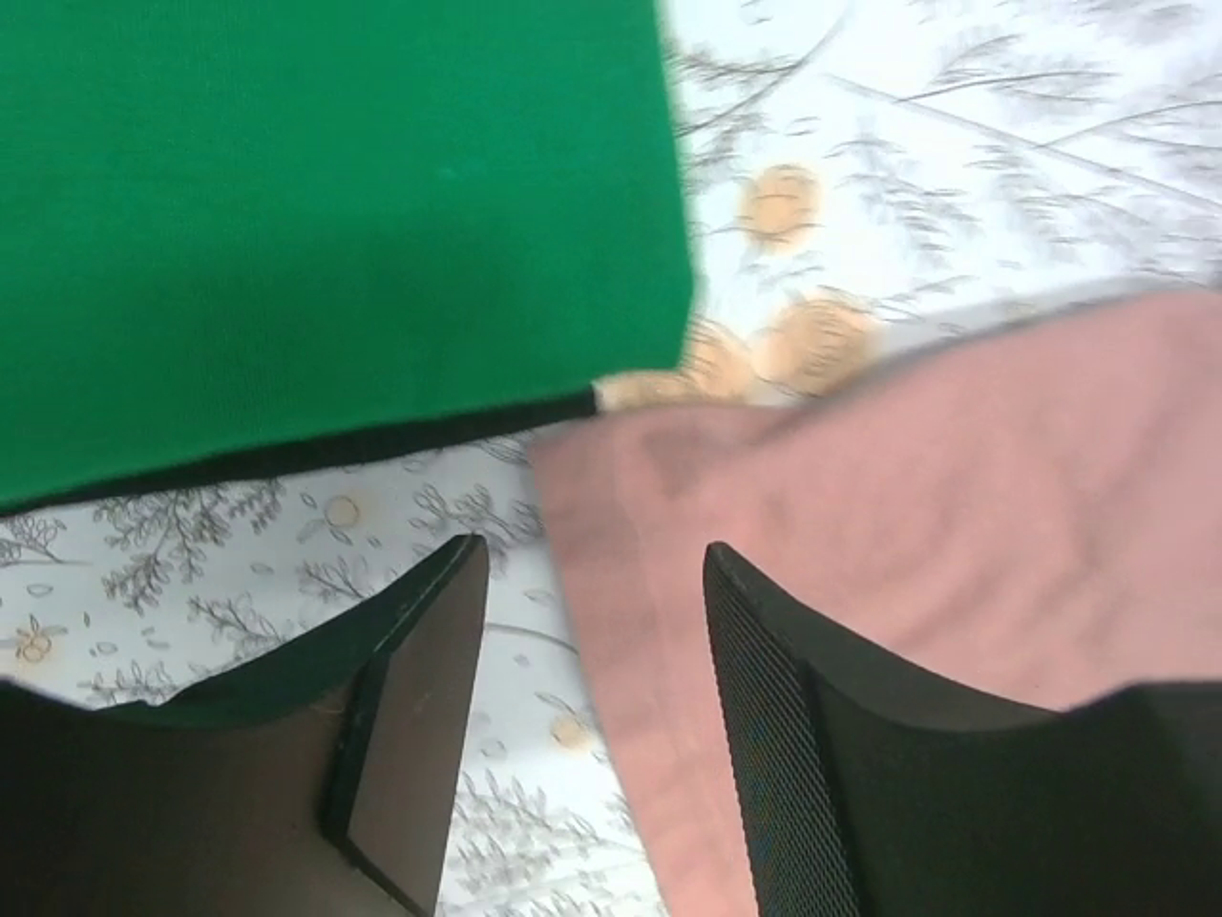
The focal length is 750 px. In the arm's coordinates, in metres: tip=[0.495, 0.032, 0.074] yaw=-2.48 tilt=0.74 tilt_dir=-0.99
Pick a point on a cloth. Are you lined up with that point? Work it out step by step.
Cloth: at (1003, 511)
Spot straight below the gripper: (576, 501)
Offset right in the picture ≈ 0.122 m
Offset up in the picture ≈ -0.004 m
Picture right, in the arm's axes = (cos(yaw), sin(yaw)) = (cos(-2.48), sin(-2.48)) = (-0.789, -0.614)
Picture up, in the arm's axes = (-sin(yaw), cos(yaw)) = (0.614, -0.789)
Move = offset right * picture right + offset up * picture up = 0.122 * (-0.789, -0.614) + (-0.004) * (0.614, -0.789) = (-0.099, -0.072) m
Goal = tip + move = (0.495, 0.032) + (-0.099, -0.072) = (0.396, -0.040) m
Distance to move = sqrt((-0.099)^2 + (-0.072)^2) = 0.122 m
Lined up (within 0.02 m)? 0.122 >= 0.02, so no
